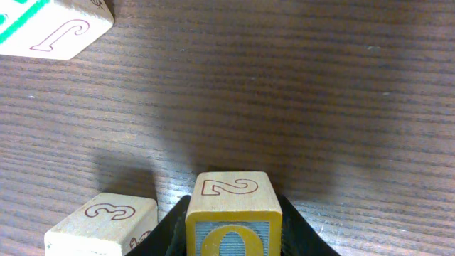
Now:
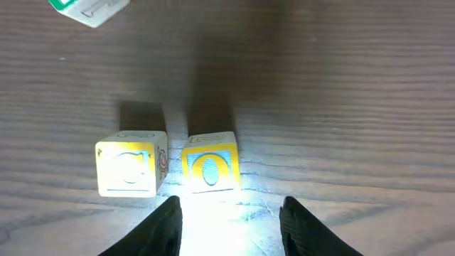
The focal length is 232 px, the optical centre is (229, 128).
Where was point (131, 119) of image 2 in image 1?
[113, 179]
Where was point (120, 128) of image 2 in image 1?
[99, 189]
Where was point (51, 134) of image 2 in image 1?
[20, 186]
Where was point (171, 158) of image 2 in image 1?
hidden
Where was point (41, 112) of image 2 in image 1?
[8, 159]
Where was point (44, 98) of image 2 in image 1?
[11, 142]
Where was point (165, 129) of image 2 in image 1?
[155, 196]
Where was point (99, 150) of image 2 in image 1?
[50, 243]
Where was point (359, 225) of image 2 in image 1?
out of view
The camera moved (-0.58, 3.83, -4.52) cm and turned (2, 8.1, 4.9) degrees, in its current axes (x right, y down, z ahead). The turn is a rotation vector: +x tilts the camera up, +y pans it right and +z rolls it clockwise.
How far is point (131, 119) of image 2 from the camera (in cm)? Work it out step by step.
Same point in image 1: (113, 179)
Lens distortion: small
Corrected for the turn = (113, 179) rotated by (-2, -8.1, -4.9) degrees = (73, 205)
Disparity in y = 205 - 119 = 86 px
Pixels from centre = 205 - 128 = 77 px
Depth = (focal length * move down - pixels from centre * move ahead) / disparity = (232 * 3.83 - 77 * (-4.52)) / 86 = (888.56 - (-348.04)) / 86 = 1236.6 / 86 = 14.4 cm
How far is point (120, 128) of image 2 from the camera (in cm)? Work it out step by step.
Same point in image 1: (99, 189)
Lens distortion: small
Corrected for the turn = (99, 189) rotated by (-2, -8.1, -4.9) degrees = (57, 218)
Disparity in y = 218 - 128 = 90 px
Pixels from centre = 218 - 128 = 90 px
Depth = (focal length * move down - pixels from centre * move ahead) / disparity = (232 * 3.83 - 90 * (-4.52)) / 90 = (888.56 - (-406.8)) / 90 = 1295.36 / 90 = 14.4 cm
